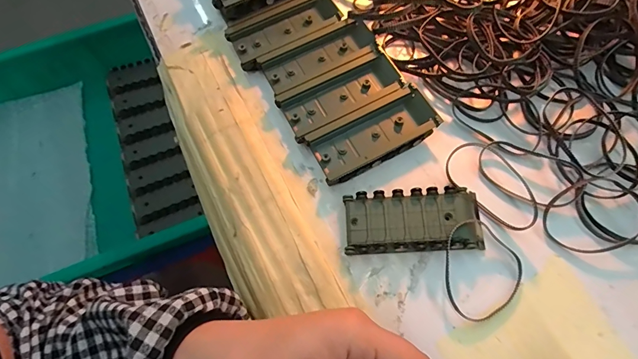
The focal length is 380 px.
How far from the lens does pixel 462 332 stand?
245 mm

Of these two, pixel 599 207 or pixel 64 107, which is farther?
pixel 64 107

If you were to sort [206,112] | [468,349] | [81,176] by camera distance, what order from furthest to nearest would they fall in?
1. [81,176]
2. [206,112]
3. [468,349]

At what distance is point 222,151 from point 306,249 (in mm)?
105

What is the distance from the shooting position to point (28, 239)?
55.7 cm

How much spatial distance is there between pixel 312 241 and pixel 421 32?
0.613 ft

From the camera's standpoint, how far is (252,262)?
10.64 inches

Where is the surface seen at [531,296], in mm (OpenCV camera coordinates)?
(144, 79, 249)

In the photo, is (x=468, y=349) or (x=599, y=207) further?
(x=599, y=207)

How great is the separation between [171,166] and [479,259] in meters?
0.442

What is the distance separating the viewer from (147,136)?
0.580 metres

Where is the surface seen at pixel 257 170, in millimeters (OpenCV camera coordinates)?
(-47, -7, 294)

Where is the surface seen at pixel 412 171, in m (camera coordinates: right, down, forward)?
(0.074, -0.006, 0.292)

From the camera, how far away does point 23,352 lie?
0.255 meters

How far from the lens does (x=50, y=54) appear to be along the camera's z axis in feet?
1.898

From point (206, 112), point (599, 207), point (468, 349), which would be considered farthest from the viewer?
point (206, 112)

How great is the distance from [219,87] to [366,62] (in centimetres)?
12.8

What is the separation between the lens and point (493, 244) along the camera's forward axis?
262mm

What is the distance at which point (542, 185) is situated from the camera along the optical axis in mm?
277

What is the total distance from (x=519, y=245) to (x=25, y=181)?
0.648 m

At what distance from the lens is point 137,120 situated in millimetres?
594

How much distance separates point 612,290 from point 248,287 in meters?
0.248

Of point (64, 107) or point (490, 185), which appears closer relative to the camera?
point (490, 185)
